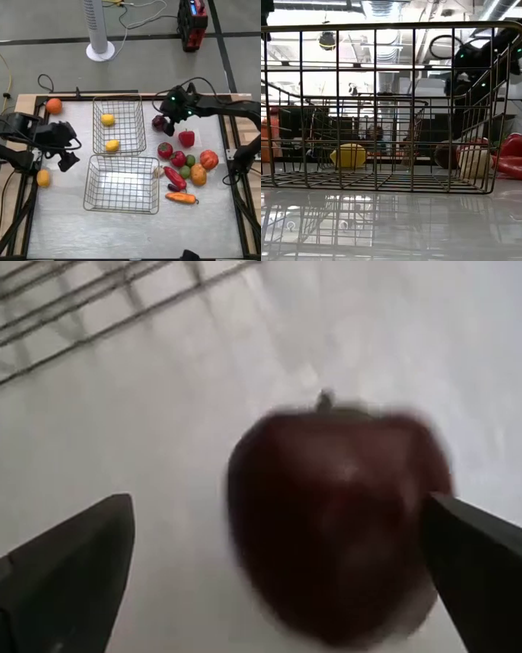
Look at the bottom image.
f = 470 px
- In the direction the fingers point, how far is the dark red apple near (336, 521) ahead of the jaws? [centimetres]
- 1.5 centimetres
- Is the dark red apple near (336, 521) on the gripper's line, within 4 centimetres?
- Yes
